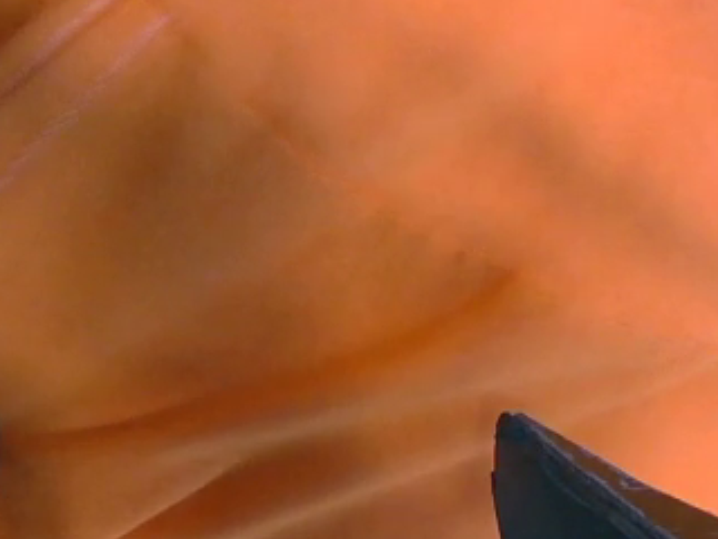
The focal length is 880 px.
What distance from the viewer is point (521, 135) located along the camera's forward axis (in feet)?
0.518

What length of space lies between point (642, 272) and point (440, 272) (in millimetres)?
39

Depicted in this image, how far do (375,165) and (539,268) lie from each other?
0.038m

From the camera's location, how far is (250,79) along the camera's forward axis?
142 millimetres

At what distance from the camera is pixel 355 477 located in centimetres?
17.0

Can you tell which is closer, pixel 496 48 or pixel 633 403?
pixel 496 48

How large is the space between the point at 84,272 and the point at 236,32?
4.6cm

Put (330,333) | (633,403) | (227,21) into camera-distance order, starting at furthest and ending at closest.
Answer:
(633,403) > (330,333) > (227,21)

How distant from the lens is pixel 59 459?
149mm

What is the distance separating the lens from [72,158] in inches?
5.38

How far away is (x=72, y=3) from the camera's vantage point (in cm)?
13.1

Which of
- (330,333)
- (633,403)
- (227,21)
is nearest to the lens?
(227,21)

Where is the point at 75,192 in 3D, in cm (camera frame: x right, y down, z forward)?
(-4.6, -1.2, 13.8)

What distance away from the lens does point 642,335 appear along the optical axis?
0.174 m

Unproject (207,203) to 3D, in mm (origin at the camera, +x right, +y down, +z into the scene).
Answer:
(-25, -11, 145)

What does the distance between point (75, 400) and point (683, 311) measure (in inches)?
4.57

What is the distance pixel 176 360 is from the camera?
15.2cm

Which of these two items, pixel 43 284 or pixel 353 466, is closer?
pixel 43 284

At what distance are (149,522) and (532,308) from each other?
0.082 metres

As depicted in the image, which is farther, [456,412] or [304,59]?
[456,412]

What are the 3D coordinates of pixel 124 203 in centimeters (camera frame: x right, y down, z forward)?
(-3.8, -1.1, 14.2)

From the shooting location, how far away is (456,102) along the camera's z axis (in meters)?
0.152
